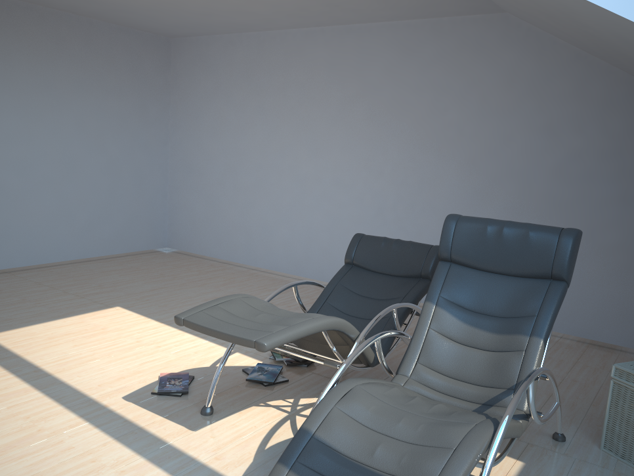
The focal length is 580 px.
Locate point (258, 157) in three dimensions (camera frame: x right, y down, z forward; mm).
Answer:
(-723, -1005, 7243)

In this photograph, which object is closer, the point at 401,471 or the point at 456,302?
the point at 401,471

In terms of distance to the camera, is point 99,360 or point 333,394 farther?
point 99,360

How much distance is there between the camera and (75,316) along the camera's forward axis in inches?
200

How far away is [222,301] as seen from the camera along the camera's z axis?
324cm

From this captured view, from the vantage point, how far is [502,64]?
5.47m

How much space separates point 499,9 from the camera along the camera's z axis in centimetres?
531

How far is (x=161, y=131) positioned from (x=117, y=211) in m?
1.27

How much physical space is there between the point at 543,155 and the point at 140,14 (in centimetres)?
455

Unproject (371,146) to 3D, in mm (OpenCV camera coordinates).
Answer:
(596, -993, 6333)

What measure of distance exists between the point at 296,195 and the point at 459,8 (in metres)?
2.75

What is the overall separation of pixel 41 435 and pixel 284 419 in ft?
4.31

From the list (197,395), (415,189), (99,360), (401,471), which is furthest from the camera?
(415,189)

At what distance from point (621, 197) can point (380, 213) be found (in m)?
2.34

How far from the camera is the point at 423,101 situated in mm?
5949

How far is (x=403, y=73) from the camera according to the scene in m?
6.04

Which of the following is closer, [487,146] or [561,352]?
[561,352]

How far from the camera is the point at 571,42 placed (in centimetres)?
484

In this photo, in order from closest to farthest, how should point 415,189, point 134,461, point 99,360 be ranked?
point 134,461
point 99,360
point 415,189

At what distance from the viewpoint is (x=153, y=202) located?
805 centimetres

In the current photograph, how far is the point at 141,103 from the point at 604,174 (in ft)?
18.4

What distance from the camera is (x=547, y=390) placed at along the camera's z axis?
4109 mm

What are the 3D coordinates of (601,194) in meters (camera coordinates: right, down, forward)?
(2.49, -0.38, 5.10)
